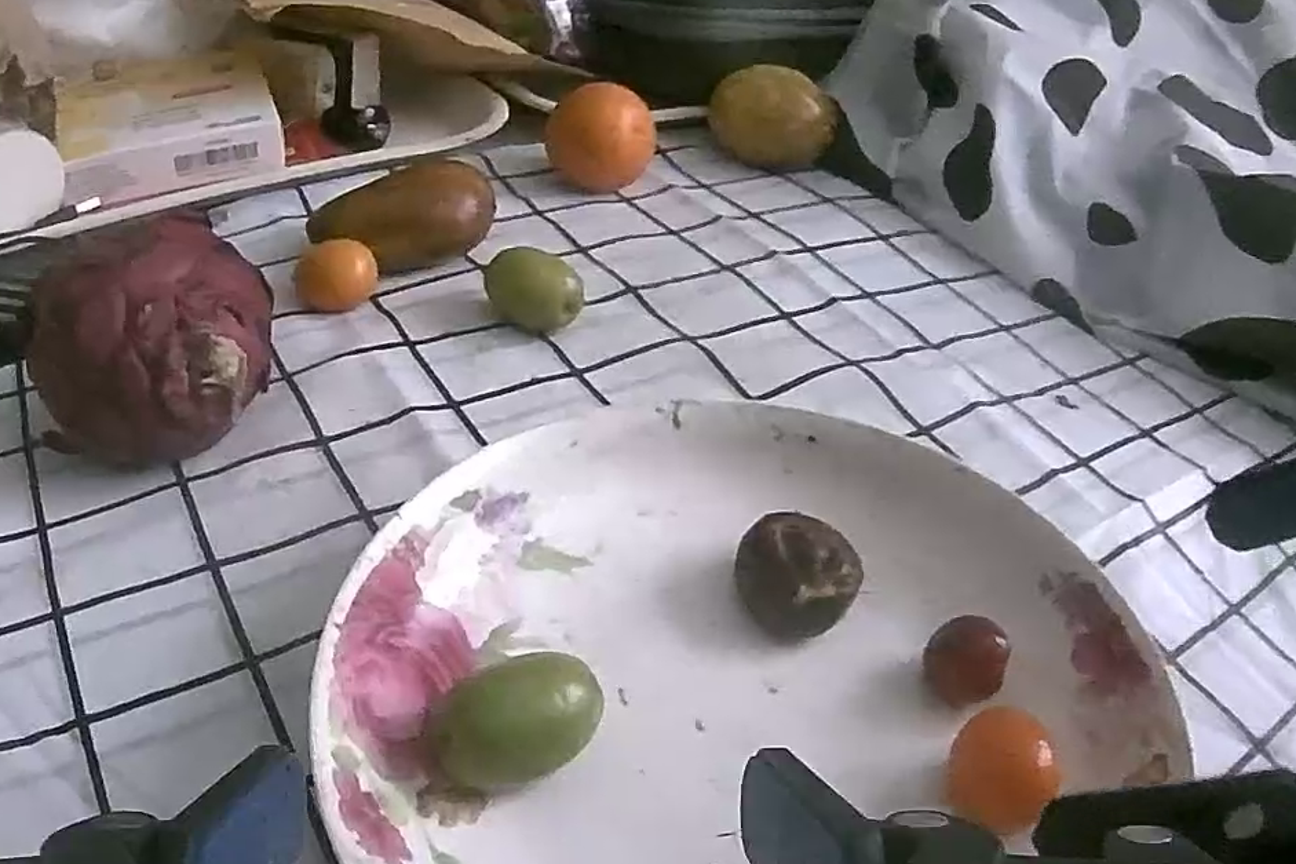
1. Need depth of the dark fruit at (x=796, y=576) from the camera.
25.0cm
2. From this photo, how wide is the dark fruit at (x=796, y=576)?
3.3cm
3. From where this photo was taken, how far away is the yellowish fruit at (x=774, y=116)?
47.1cm
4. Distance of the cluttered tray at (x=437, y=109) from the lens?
51.8cm
